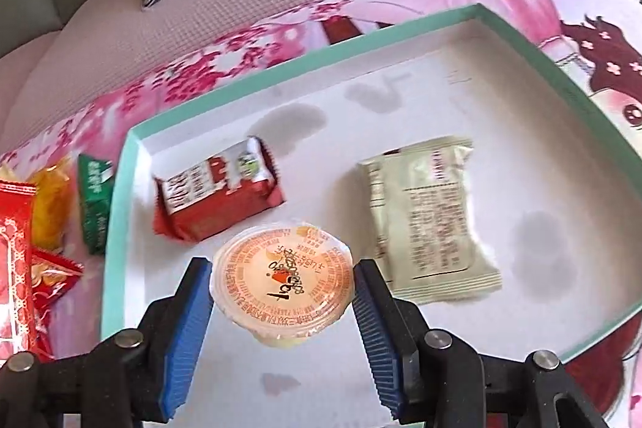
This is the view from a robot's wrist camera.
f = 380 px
Seen from the camera, does reaching the round orange-lidded jelly cup from its left put the hand between the pale green sachet at (431, 220) and the round orange-lidded jelly cup? -> no
Starting at the middle of the photo, does the path to the dark red wrapped bar head away from or towards the right border? -> away from
If the dark red wrapped bar should be pushed away from the pale green sachet at (431, 220), do the fingers go on its right or left side in the camera image? -> right
With focus locked on the round orange-lidded jelly cup, does the dark red wrapped bar sit in front of the focus or behind the focus? -> behind the focus
